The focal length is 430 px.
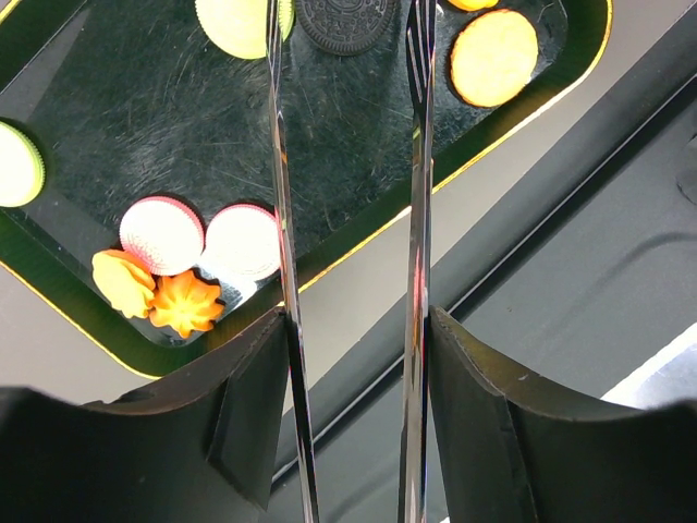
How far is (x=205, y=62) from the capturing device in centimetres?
20.9

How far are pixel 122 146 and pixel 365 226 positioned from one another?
135mm

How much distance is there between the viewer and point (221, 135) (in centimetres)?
22.2

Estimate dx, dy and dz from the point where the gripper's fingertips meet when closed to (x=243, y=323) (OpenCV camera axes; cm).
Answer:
(-6.6, 1.7, 10.0)

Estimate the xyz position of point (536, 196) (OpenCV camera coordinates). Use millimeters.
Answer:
(110, -39, 255)

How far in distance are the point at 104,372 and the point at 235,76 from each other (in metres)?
0.208

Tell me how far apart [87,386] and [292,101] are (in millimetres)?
232

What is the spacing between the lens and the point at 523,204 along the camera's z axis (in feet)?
0.840

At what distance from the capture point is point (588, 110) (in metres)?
0.235

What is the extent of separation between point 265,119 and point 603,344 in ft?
0.826

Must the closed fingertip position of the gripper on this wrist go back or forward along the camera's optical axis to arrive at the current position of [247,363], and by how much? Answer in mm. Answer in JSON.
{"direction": "back", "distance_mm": 56}

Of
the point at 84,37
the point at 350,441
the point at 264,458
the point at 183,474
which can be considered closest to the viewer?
the point at 183,474

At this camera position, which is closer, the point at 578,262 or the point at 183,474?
the point at 183,474

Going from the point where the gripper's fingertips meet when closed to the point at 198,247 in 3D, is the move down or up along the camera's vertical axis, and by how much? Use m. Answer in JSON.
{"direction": "up", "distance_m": 0.027}

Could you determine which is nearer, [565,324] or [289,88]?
[289,88]

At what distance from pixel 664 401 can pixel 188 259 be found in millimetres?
334

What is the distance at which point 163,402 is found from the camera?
6.8cm

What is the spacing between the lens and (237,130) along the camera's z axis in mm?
221

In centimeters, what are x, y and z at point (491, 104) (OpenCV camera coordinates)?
(6.9, -7.9, 21.2)

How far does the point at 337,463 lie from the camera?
12.36 inches

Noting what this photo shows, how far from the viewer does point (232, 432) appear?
0.268 ft

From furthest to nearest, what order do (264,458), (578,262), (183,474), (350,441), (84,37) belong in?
(350,441)
(578,262)
(84,37)
(264,458)
(183,474)

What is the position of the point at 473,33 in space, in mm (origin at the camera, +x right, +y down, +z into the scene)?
(57, -109, 200)

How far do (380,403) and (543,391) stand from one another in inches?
9.06

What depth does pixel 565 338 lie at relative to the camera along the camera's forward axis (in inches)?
10.81

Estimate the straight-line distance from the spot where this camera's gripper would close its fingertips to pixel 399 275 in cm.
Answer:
11.4

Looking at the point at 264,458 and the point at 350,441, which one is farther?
the point at 350,441
